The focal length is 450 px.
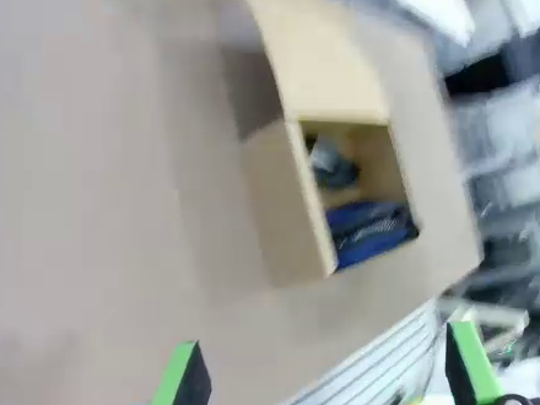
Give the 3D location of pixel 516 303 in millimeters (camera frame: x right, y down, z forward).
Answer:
(1564, 648, 2490)

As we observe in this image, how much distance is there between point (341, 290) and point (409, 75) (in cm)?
55.7

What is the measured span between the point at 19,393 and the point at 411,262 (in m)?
0.653

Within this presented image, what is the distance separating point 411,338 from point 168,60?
79.3 cm

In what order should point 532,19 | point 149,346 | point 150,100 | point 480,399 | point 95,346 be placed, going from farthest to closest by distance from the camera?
point 532,19
point 150,100
point 149,346
point 95,346
point 480,399

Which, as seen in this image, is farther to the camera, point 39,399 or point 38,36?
point 38,36

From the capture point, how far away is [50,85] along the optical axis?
1.258 feet

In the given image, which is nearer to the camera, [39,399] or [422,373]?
[39,399]

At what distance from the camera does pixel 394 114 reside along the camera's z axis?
83.0 cm

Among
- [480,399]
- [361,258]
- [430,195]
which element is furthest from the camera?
[430,195]

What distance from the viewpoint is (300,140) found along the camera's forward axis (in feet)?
1.594

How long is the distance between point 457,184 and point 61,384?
931 millimetres

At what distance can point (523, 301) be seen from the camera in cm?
245.4

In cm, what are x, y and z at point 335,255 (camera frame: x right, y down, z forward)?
(7.3, 6.0, 49.1)

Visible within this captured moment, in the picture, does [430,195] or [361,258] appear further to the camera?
[430,195]

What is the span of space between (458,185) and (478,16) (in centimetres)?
339.3

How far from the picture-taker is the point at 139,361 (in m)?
0.384

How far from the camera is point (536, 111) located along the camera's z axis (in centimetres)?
219.9

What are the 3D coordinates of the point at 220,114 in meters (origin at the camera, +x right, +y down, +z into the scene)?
(-0.061, -0.105, 0.528)

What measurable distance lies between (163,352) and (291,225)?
19.7cm

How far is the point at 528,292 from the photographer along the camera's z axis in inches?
95.68

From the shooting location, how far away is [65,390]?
0.327 metres

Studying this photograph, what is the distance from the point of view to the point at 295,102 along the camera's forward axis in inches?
19.48
